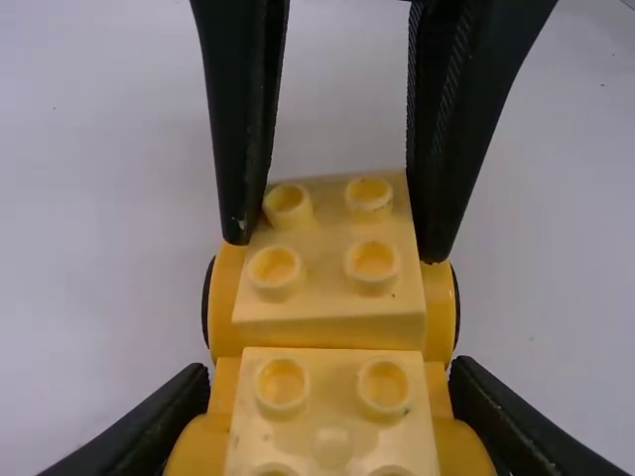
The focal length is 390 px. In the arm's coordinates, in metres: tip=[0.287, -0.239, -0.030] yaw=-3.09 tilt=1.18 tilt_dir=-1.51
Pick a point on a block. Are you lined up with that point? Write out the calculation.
Block: pixel (318, 412)
Spot straight below the gripper: (328, 382)
Error right in the picture ≈ 0.000 m
Error up in the picture ≈ -0.016 m
Picture right, in the arm's axes = (cos(yaw), sin(yaw)) = (cos(-3.09), sin(-3.09)) = (-0.999, -0.052)
Picture up, in the arm's axes = (-sin(yaw), cos(yaw)) = (0.052, -0.999)
Move = error right * picture right + error up * picture up = 0.000 * (-0.999, -0.052) + (-0.016) * (0.052, -0.999) = (-0.001, 0.016) m
Goal = tip + move = (0.287, -0.239) + (-0.001, 0.016) = (0.286, -0.223) m
Length of the move = sqrt((-0.001)^2 + 0.016^2) = 0.016 m
Lined up (within 0.02 m)? 0.016 < 0.02, so yes
